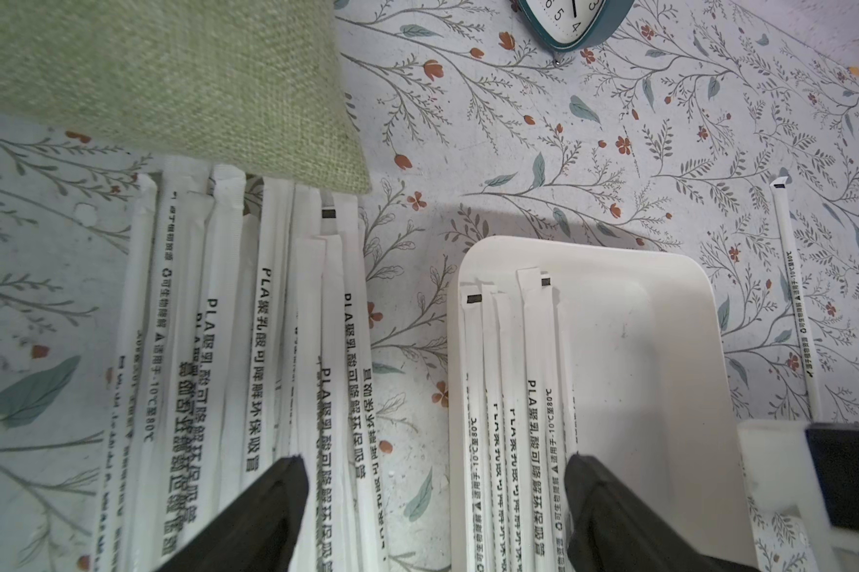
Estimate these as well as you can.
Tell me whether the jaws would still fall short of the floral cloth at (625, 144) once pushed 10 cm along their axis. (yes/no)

yes

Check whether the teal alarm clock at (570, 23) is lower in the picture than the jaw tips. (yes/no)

no

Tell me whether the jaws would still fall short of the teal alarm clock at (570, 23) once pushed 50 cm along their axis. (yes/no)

no

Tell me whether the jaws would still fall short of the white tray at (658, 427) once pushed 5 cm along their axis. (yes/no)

yes

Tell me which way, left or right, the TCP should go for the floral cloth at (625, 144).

right

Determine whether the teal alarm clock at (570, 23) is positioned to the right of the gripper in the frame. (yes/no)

yes

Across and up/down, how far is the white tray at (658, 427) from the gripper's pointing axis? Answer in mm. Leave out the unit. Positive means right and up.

150, -97

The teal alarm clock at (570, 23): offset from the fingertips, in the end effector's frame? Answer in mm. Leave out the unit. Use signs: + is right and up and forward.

93, 144, 237

